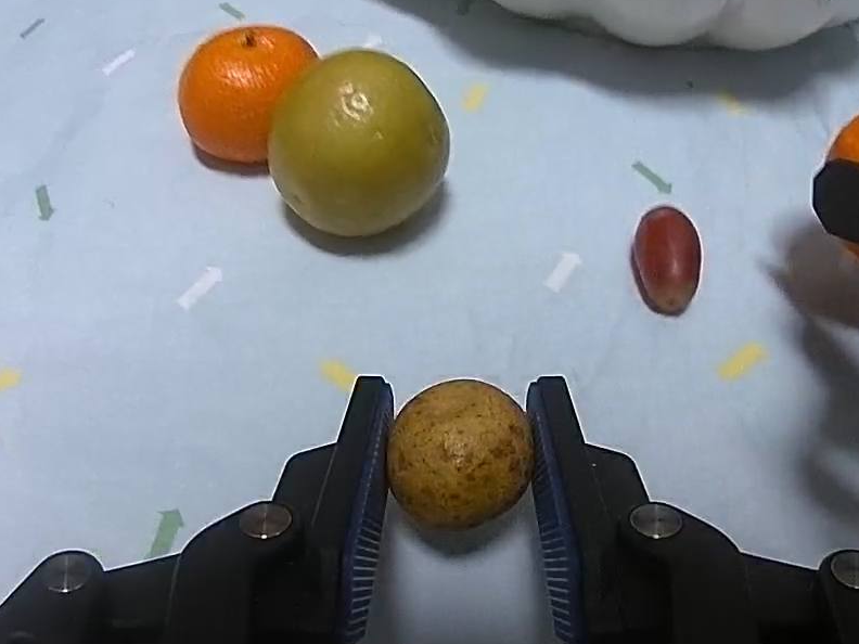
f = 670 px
If one person said the red oblong grape at (668,260) is left of the small speckled yellow-brown fruit at (459,455) and another said the small speckled yellow-brown fruit at (459,455) is left of the red oblong grape at (668,260), which claim would be wrong, the first claim or the second claim?
Answer: the first claim
Suppose a bug flipped the camera feed horizontally. Would the larger green citrus fruit at (359,141) then show up to the left or right of the red oblong grape at (668,260)?
Answer: right
Sorting the image centre and the white scalloped bowl at (684,0) by x ascending, which comes first, the object or the centre?
Answer: the centre
Pulled directly away from the camera, would the small speckled yellow-brown fruit at (459,455) lead the way ahead of the red oblong grape at (668,260)?
Answer: no
For the slowest grab of the white scalloped bowl at (684,0), should the gripper parked at the left or right edge of the picture be used?
Answer: left
